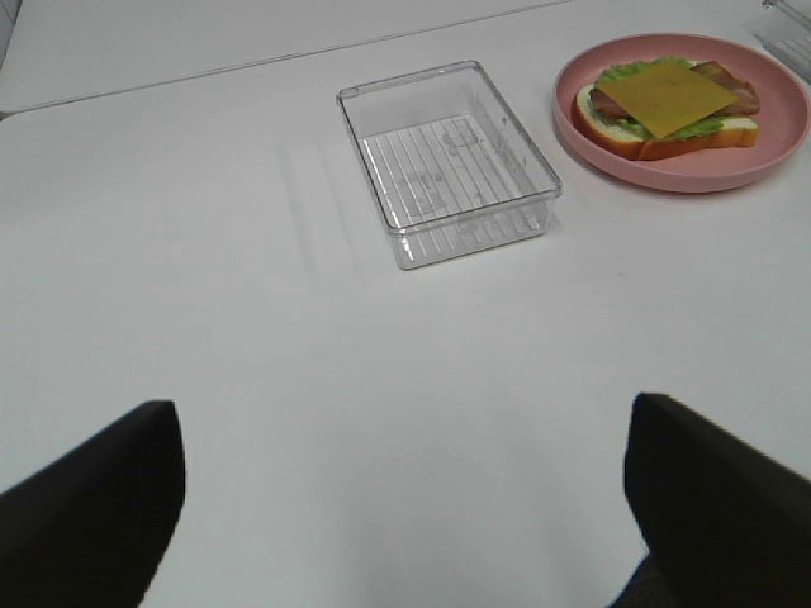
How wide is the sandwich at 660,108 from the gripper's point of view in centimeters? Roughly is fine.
15 centimeters
